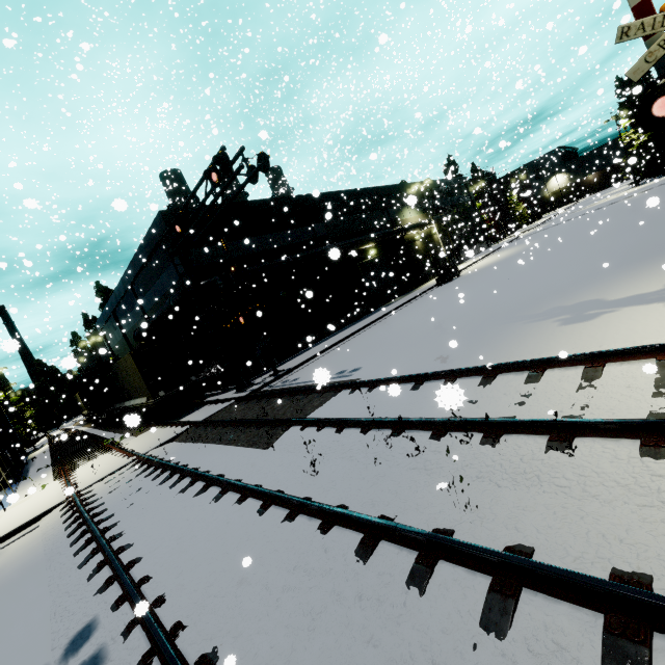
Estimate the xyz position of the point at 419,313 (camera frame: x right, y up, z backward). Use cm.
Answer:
(511, 113, -1958)

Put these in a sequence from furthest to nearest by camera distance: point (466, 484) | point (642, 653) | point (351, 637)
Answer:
point (466, 484)
point (351, 637)
point (642, 653)

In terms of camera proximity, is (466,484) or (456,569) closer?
(456,569)

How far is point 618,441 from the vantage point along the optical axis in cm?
369

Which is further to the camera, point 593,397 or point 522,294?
point 522,294

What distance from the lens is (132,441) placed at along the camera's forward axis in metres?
16.6

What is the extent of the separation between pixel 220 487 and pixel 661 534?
22.2ft

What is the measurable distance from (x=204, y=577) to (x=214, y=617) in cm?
87

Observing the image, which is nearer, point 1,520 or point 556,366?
point 556,366

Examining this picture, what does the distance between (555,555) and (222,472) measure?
684 centimetres

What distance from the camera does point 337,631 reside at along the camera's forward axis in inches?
117

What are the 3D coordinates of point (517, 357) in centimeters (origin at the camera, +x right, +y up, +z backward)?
(410, -56, -735)

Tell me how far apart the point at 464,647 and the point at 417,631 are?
1.26ft

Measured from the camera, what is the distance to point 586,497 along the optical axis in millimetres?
3307

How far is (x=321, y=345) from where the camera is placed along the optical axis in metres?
21.8

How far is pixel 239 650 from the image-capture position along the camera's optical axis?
318 centimetres

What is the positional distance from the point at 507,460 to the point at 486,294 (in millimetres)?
13859

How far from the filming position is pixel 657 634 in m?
2.07

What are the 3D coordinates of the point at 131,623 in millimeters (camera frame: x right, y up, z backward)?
(-2478, -3592, -4098)

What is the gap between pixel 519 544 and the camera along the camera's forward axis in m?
3.01

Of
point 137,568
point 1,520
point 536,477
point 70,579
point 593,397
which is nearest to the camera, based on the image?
point 536,477

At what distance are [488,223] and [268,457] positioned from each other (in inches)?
2368

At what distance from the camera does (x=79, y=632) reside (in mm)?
4574
